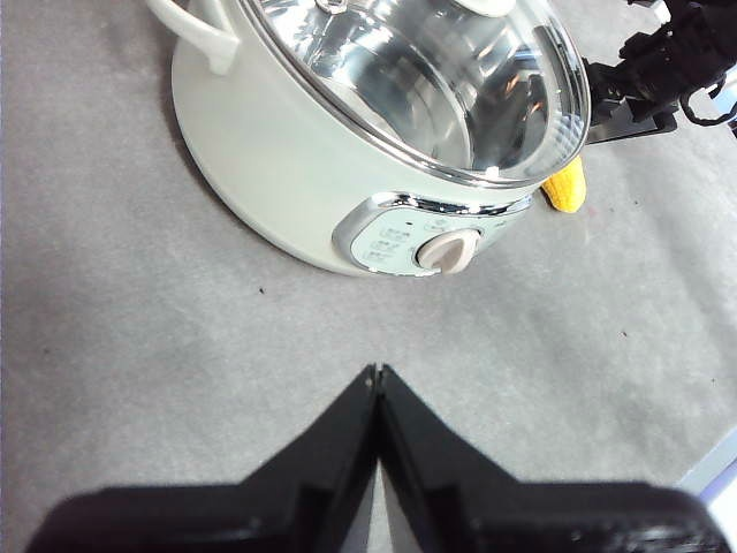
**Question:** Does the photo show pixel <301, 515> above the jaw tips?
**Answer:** No.

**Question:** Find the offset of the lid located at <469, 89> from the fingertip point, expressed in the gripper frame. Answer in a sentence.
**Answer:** Move the gripper 0.071 metres right, 0.066 metres up and 0.317 metres forward.

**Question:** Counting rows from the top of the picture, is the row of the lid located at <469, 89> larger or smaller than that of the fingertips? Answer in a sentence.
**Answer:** The row number is smaller for the lid located at <469, 89>.

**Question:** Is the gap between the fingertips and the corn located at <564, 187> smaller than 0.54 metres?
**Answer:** yes

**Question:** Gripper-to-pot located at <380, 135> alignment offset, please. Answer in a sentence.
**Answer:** Shift 0.002 metres right and 0.048 metres up.

